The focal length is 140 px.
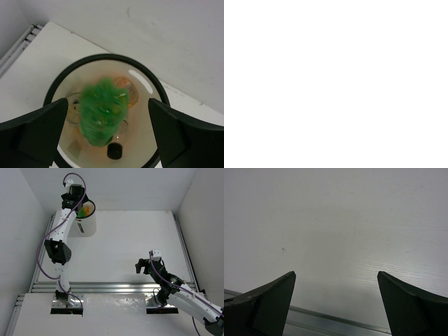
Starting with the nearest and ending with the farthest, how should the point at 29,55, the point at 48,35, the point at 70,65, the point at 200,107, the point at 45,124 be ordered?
the point at 45,124 → the point at 70,65 → the point at 29,55 → the point at 48,35 → the point at 200,107

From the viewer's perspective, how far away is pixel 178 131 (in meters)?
0.082

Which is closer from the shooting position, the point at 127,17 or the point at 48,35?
the point at 127,17

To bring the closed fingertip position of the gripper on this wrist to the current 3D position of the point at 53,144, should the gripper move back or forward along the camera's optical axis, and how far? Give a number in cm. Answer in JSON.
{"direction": "back", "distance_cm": 3.4}

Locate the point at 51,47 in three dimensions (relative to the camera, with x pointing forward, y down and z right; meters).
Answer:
(0.466, -0.133, -0.212)

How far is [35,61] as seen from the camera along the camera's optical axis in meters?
0.442

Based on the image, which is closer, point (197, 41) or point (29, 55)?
point (197, 41)

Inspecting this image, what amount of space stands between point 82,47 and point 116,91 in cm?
31.3

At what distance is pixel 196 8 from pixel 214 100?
361 millimetres

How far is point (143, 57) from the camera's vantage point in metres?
0.444

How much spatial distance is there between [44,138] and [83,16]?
1.254 ft

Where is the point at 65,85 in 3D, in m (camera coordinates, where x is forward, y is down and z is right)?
(0.207, -0.001, -0.072)

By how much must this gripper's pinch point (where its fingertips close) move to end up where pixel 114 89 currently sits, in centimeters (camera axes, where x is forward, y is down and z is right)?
(8.9, -1.0, 0.9)

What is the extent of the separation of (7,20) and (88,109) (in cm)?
48.7

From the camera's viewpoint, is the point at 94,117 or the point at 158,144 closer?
the point at 158,144

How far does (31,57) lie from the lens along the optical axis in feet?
1.454

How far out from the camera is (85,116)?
21.4 centimetres

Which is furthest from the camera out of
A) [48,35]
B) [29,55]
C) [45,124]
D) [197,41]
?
[48,35]

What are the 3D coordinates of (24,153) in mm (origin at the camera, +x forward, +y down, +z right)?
(79, 40, -51)

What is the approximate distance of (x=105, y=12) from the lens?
1.148 feet

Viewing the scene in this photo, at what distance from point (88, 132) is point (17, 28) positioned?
532 millimetres

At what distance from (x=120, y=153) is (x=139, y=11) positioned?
0.293 metres

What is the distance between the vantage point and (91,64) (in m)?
0.219

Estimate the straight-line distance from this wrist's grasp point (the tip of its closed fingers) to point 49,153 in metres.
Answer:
0.072

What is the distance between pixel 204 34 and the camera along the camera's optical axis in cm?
28.9

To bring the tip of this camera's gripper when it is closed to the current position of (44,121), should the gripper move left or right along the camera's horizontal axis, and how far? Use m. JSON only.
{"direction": "left", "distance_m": 0.045}

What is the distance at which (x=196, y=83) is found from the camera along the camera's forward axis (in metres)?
0.442
